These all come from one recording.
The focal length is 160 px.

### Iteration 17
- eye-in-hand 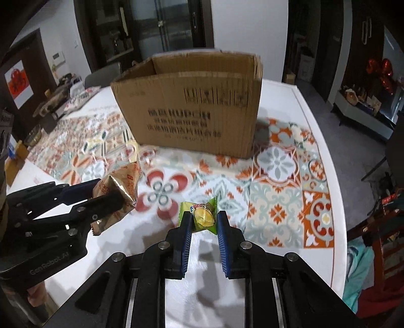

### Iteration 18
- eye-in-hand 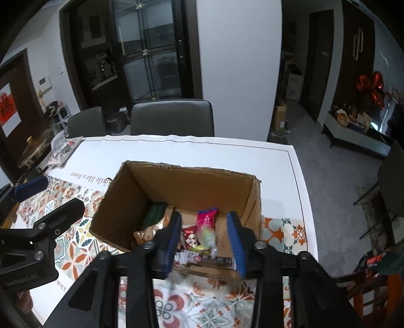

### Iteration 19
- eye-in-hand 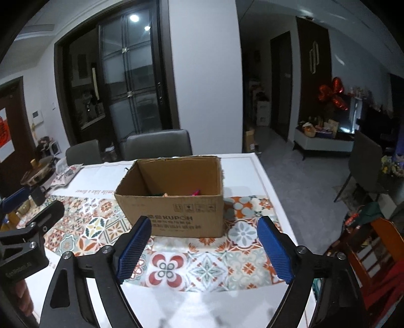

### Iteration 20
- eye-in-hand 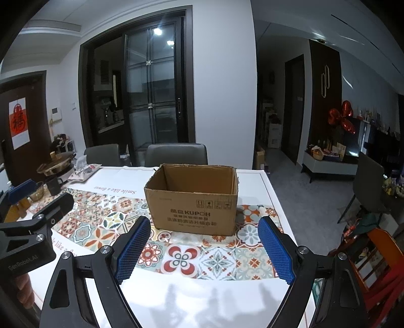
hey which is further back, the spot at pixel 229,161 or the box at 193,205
the spot at pixel 229,161
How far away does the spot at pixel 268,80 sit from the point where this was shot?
133.1 inches
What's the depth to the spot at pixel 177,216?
15.6 inches
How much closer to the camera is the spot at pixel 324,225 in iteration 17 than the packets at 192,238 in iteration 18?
3.8 inches
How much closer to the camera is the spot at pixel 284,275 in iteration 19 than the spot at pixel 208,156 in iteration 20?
60.8 inches
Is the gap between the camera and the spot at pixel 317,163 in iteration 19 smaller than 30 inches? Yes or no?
no
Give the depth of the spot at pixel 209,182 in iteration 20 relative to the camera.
19.6 inches
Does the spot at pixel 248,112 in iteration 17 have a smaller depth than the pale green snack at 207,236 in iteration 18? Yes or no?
yes
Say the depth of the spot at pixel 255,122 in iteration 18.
49.5 inches
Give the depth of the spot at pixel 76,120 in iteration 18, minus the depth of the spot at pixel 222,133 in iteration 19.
-30.5 inches
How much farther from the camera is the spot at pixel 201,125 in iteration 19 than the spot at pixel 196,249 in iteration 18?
45.1 inches
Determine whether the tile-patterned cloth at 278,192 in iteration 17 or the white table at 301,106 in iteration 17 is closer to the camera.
the tile-patterned cloth
